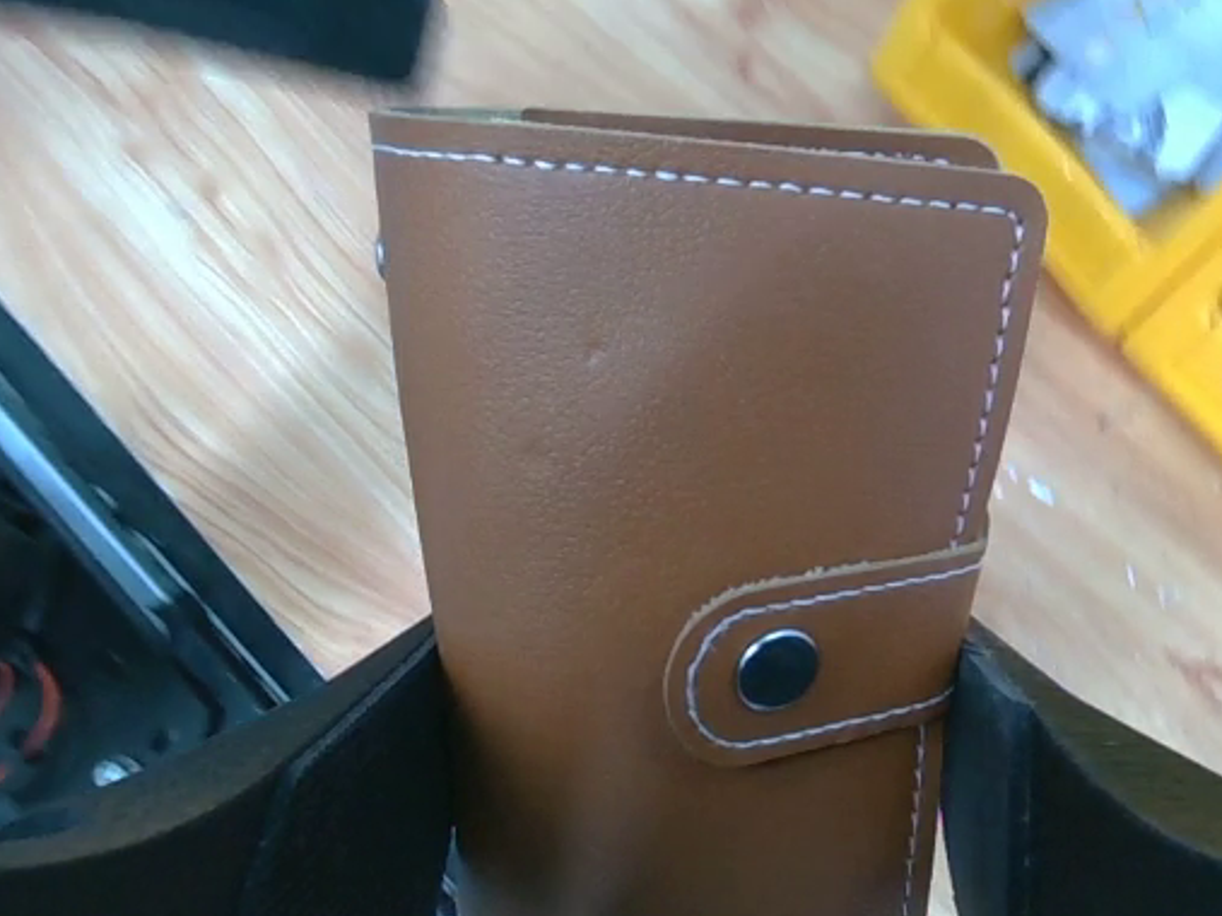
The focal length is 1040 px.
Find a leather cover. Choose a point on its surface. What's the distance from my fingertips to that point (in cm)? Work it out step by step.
Where the fingertips would meet: pixel (705, 639), depth ~ 14.9 cm
Leather cover: pixel (709, 302), depth ~ 10.2 cm
Forward = object depth - fingertip depth = 10.2 - 14.9 = -4.7 cm
Right of the fingertips ~ 0.2 cm
Down from the fingertips ~ -3.9 cm
Total distance = sqrt(forward**2 + right**2 + down**2) = sqrt((-4.7)**2 + 0.2**2 + (-3.9)**2) = 6.1 cm
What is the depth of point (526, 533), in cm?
11.0
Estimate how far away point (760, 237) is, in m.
0.10
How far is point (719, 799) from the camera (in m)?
0.12
